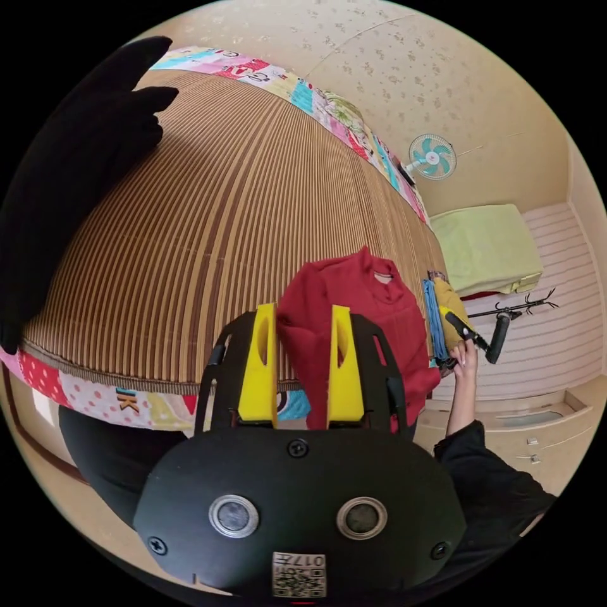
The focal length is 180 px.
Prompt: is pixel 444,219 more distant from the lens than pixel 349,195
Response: yes

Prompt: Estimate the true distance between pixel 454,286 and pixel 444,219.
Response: About 82.1 cm, straight-line.

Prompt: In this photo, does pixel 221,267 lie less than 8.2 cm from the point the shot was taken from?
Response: no

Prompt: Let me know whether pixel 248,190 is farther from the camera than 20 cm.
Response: yes

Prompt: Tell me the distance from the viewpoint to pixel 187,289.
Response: Depth: 16.5 cm.

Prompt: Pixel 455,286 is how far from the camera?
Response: It's about 153.9 cm away.

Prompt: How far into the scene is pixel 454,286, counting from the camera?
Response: About 154.5 cm from the camera.

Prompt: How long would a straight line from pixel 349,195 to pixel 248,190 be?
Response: Roughly 32.3 cm.

